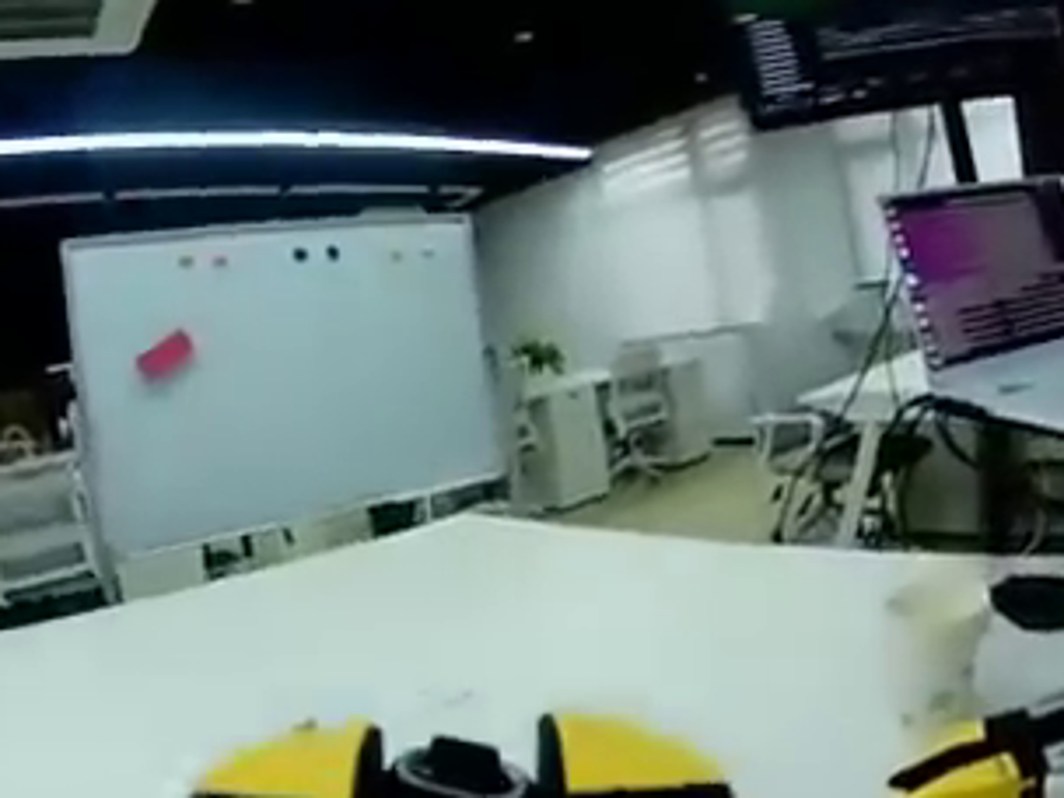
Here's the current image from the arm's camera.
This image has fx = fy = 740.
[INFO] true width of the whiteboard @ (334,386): 0.58 metres
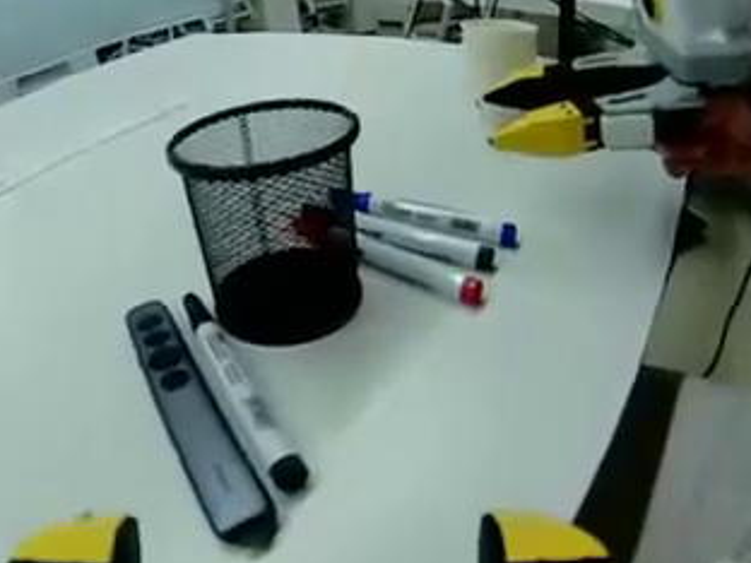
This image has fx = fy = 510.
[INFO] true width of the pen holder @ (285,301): 0.07 metres
